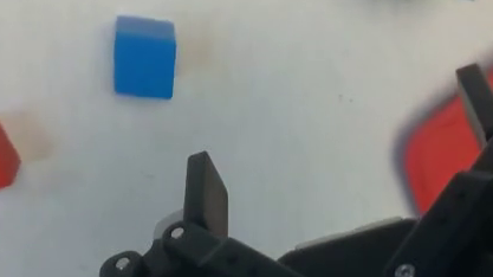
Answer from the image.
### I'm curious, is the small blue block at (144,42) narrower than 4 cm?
Yes

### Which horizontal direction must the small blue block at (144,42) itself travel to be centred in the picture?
Right

